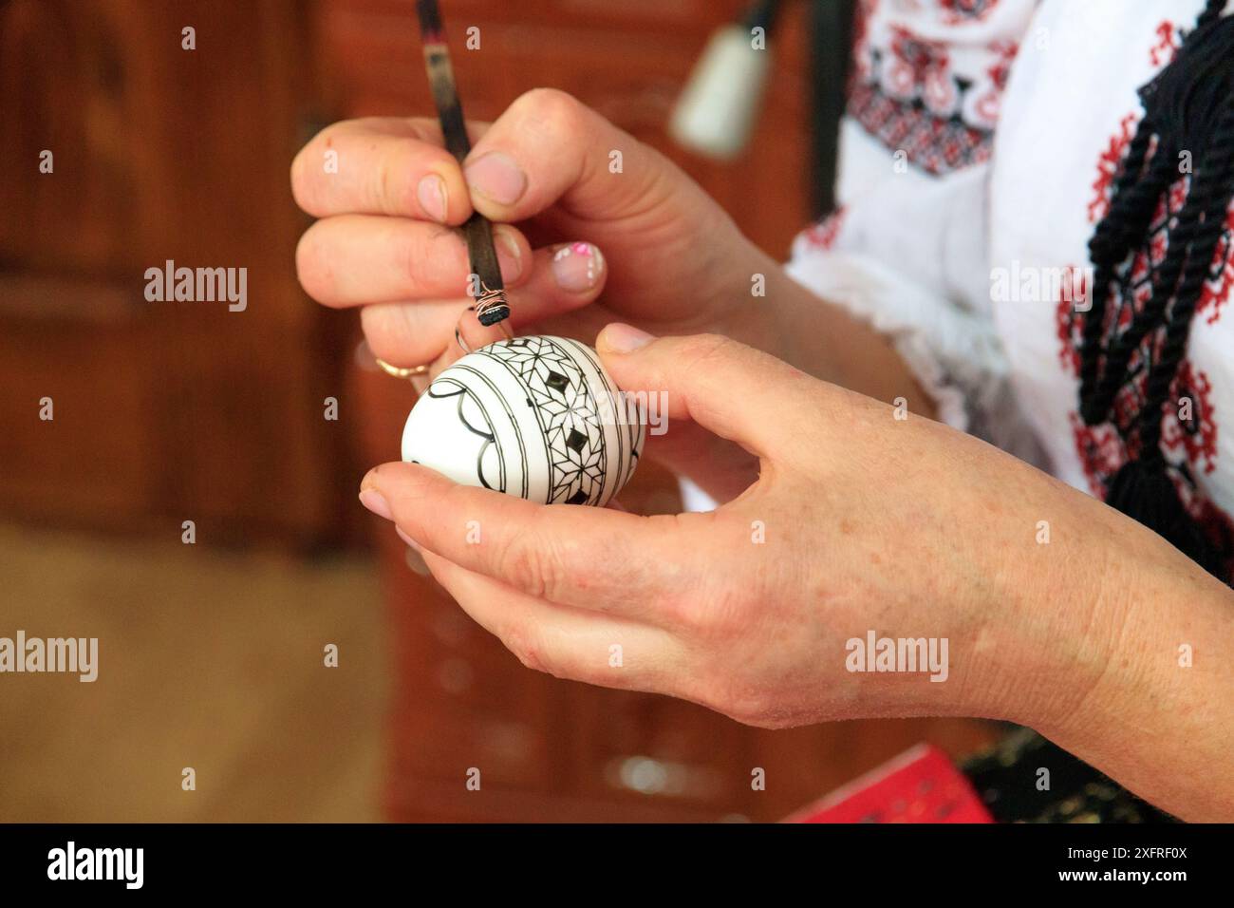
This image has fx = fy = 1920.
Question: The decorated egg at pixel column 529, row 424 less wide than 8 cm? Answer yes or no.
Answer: yes

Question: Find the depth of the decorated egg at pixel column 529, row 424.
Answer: 43.9 cm

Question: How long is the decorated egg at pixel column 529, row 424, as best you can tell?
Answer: 5.4 cm

